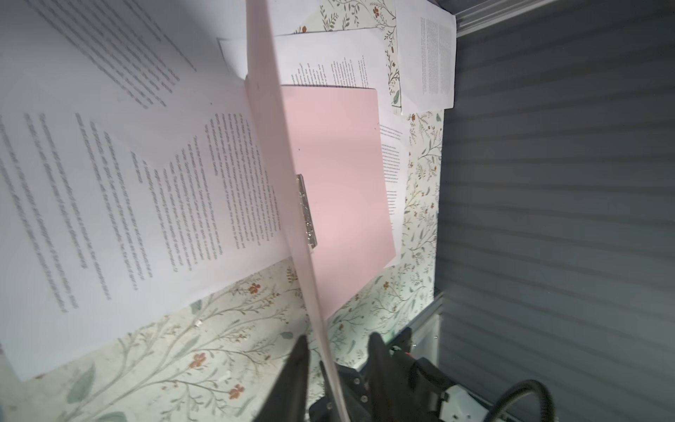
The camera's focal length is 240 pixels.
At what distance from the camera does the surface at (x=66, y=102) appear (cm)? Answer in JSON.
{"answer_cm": 18}
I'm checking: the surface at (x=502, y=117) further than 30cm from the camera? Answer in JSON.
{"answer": true}
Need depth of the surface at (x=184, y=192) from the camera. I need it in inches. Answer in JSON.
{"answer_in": 9}
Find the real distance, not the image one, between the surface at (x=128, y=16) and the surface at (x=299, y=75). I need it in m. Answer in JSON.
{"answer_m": 0.17}
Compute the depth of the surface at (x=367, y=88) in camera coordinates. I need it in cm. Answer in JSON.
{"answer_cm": 41}
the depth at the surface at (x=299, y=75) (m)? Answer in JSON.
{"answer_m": 0.31}
